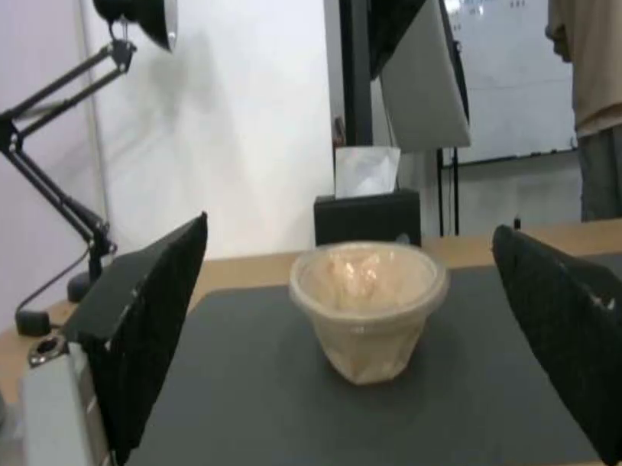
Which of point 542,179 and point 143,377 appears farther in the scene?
point 542,179

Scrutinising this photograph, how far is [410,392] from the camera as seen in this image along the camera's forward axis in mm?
328

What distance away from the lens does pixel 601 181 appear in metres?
1.134

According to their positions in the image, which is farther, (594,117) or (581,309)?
(594,117)

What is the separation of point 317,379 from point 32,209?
0.849 meters

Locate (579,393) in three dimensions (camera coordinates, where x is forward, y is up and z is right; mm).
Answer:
(88, -30, 66)

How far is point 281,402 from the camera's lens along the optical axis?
33.6 centimetres

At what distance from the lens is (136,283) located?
0.090 m

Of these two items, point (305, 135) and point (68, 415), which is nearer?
point (68, 415)

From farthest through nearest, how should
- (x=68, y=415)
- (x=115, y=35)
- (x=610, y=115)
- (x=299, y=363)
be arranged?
(x=610, y=115) > (x=115, y=35) > (x=299, y=363) > (x=68, y=415)

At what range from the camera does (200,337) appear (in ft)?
1.575

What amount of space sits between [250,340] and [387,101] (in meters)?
1.792

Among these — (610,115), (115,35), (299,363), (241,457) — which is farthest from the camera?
(610,115)

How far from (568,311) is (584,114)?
50.25 inches

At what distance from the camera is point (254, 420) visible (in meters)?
0.316

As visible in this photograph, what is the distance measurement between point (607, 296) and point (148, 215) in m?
0.925

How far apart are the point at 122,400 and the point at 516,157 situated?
308.3cm

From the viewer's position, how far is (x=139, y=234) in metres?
0.893

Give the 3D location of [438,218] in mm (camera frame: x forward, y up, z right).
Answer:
(2786, 84, 976)

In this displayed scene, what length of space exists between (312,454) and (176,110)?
29.39 inches

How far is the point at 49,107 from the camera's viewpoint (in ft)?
2.265

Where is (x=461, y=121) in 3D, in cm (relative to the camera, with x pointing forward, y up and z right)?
(172.8, 39.7, 71.1)

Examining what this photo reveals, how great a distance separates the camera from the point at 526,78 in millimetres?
2639
